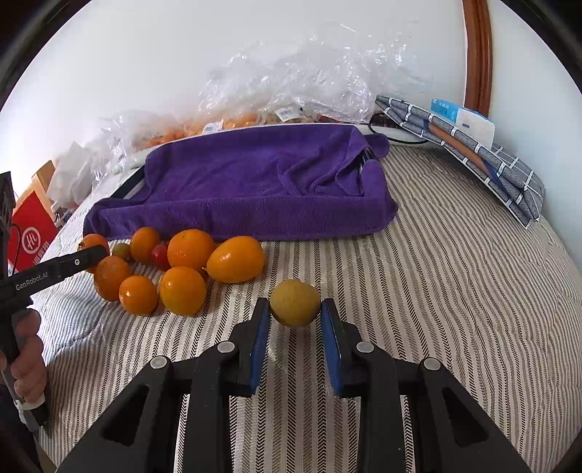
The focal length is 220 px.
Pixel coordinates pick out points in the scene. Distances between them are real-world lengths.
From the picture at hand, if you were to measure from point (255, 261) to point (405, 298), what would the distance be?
0.352 ft

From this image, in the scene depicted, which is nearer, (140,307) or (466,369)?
(466,369)

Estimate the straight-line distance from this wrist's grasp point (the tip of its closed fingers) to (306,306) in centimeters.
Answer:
2.5

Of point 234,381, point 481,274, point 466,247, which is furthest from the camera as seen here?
point 466,247

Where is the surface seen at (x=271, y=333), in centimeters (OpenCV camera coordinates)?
(-1.5, 5.3, 13.2)

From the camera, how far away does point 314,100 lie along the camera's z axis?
33.1 cm

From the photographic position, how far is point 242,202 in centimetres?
16.9

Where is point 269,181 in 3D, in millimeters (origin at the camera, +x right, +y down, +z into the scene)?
(-29, -75, 245)

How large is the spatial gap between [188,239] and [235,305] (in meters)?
0.062

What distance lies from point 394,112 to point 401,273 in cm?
30.8

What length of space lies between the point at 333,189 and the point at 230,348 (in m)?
0.183

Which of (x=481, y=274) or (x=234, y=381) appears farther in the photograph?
(x=481, y=274)

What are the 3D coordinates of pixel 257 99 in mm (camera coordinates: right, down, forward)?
(-78, -311, 393)

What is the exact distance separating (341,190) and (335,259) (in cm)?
8.1

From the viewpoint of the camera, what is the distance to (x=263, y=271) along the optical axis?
0.166 m

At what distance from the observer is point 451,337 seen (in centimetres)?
11.4

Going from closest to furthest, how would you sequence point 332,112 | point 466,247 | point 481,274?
point 481,274
point 466,247
point 332,112

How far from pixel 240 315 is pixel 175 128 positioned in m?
0.507

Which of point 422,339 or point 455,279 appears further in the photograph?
point 455,279

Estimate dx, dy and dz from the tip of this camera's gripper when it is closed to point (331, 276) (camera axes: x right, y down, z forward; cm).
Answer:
(2.5, -1.6, 2.9)

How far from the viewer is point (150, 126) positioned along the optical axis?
36.9 centimetres

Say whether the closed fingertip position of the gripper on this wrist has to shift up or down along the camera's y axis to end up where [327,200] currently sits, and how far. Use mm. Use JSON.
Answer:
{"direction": "up", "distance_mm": 71}

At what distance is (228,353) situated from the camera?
69 millimetres

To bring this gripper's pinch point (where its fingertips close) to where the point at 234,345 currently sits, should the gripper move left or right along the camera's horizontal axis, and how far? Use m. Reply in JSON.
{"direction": "left", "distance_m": 0.023}

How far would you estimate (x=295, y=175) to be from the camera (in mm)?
244

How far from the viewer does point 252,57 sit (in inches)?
13.99

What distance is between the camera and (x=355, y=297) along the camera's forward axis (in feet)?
0.480
